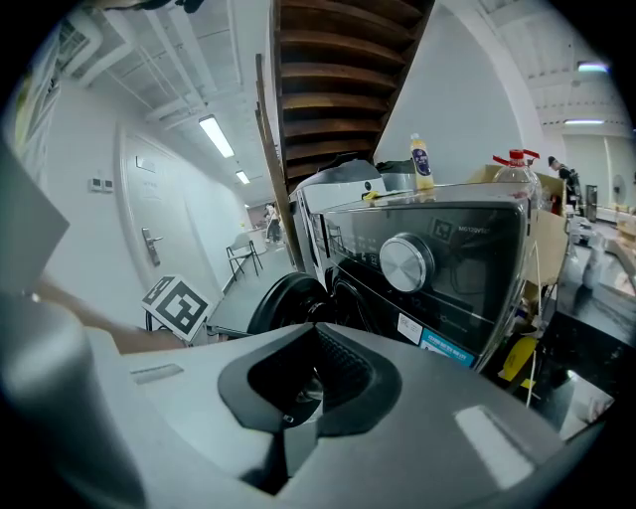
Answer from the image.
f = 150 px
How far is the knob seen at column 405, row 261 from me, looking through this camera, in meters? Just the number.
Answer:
0.13
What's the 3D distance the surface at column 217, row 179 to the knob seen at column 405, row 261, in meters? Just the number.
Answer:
3.98
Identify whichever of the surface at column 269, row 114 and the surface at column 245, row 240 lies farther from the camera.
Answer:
surface at column 245, row 240
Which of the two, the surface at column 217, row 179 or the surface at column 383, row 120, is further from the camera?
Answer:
surface at column 217, row 179
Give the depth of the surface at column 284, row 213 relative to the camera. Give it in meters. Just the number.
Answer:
1.76
